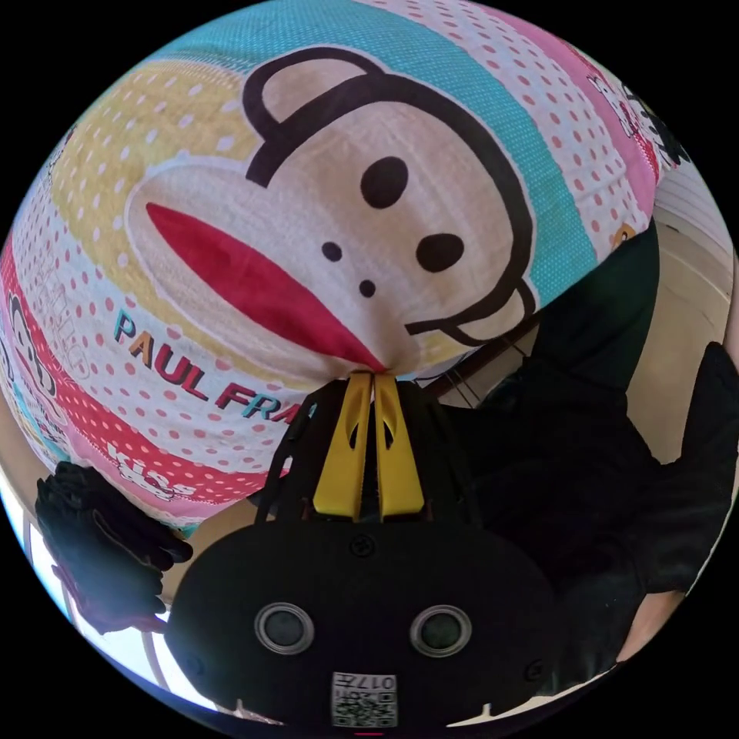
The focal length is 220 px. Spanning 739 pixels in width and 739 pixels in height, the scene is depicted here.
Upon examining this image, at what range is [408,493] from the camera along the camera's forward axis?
0.211ft

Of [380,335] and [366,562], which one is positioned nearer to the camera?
[366,562]

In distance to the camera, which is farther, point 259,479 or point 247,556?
point 259,479

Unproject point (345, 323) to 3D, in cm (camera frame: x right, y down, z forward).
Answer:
(-1.2, -2.3, 9.0)

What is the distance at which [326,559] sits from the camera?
0.042m

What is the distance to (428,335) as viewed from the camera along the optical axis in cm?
10.8

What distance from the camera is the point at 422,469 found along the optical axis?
0.234 ft

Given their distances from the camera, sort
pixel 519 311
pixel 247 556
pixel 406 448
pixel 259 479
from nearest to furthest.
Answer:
pixel 247 556, pixel 406 448, pixel 519 311, pixel 259 479

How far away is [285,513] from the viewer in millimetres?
57

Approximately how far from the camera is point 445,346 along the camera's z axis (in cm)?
11.7

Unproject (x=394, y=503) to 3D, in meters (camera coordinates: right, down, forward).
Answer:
(0.007, 0.039, 0.062)

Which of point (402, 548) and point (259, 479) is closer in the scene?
point (402, 548)

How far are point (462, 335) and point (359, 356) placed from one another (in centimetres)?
5.8

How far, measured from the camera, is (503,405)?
1.154ft

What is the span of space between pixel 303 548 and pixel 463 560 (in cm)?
4.1

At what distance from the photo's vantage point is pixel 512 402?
34.4 cm

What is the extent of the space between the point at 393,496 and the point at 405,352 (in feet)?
0.235

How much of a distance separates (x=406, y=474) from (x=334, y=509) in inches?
1.04

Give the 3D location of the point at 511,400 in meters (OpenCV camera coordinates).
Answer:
(0.254, 0.041, 0.347)

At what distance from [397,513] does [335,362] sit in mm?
71

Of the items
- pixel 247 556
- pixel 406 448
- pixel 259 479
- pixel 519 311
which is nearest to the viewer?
pixel 247 556

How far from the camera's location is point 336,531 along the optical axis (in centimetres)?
4.8
